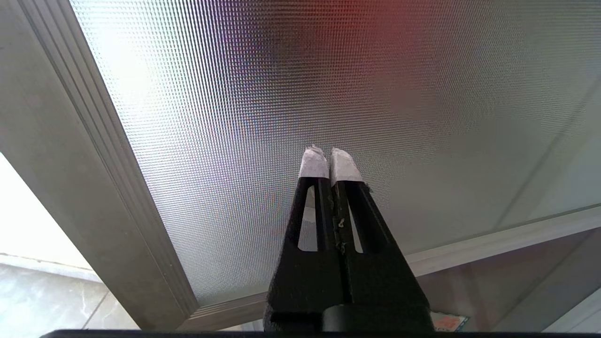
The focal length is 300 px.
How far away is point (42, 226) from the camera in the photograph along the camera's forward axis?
3.371ft

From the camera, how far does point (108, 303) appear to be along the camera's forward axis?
1151 millimetres

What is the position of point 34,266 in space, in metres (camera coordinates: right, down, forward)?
(-1.062, 0.379, 1.211)

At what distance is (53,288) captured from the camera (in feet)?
3.89

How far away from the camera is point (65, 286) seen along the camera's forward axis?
46.98 inches

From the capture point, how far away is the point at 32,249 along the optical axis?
1.15 metres

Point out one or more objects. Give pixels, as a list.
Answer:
- ribbed glass door (305,84)

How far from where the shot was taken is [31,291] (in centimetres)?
117.8

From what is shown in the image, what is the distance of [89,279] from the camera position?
1212mm

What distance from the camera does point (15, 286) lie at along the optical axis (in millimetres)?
1192
